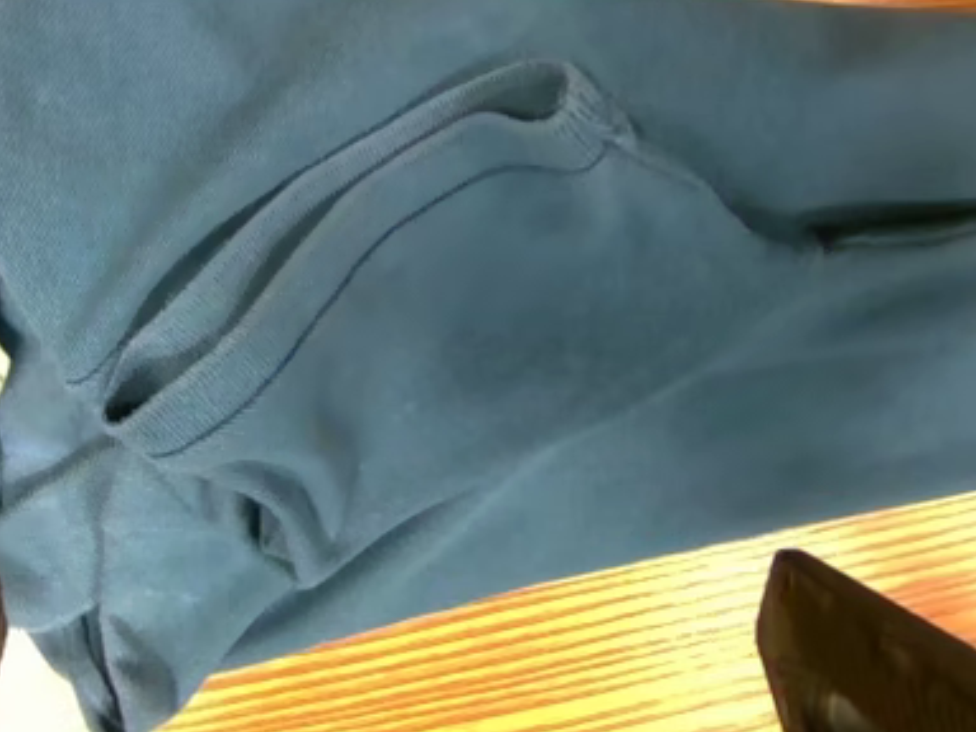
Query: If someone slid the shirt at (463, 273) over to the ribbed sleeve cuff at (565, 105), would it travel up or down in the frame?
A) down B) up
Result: B)
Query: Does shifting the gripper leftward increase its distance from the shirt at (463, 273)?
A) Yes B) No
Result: A)
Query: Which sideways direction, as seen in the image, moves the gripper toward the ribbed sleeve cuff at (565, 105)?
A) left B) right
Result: B)
